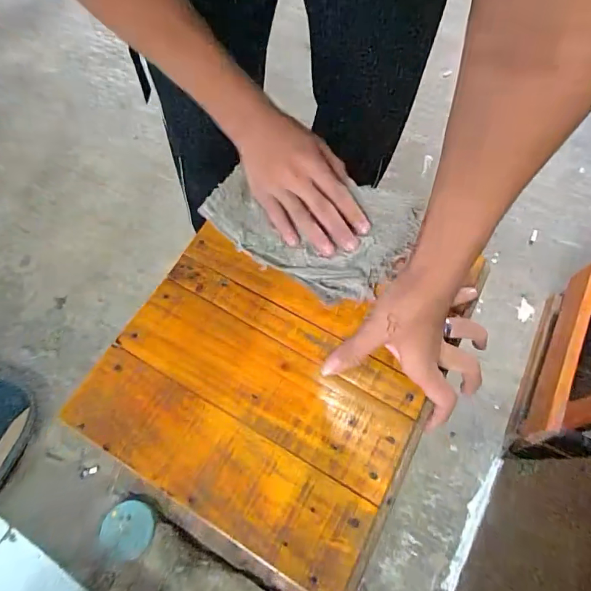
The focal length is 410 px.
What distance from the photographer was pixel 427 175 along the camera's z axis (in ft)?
3.476

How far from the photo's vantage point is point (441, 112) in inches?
40.20

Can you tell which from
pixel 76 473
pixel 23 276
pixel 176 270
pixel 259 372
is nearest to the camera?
pixel 259 372

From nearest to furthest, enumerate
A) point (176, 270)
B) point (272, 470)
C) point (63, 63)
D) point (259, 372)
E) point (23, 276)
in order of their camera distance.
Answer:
point (272, 470) < point (259, 372) < point (176, 270) < point (23, 276) < point (63, 63)

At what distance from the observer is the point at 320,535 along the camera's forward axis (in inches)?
12.23

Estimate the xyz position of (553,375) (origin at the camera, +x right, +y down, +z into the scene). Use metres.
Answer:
(0.432, 0.134, 0.691)

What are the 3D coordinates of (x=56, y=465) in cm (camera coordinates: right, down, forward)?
(-44.8, 31.9, 77.3)

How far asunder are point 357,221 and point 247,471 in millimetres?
251

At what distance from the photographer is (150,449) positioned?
1.111ft

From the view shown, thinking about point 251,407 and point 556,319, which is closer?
point 251,407

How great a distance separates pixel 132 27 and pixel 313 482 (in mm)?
371

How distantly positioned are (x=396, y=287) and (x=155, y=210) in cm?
90.5

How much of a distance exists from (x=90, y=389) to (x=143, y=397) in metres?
0.048

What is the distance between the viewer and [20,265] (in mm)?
990

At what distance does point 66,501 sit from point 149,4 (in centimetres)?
78.9

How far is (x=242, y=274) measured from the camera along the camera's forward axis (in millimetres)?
406

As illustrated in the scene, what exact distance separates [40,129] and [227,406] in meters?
1.207

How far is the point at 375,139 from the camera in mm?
654

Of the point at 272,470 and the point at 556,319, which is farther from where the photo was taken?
the point at 556,319

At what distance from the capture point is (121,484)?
2.484 feet

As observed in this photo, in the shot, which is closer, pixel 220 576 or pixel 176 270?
pixel 176 270

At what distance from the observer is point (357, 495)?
32.3cm

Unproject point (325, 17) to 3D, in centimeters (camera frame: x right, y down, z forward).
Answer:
(3.6, -33.9, 50.2)
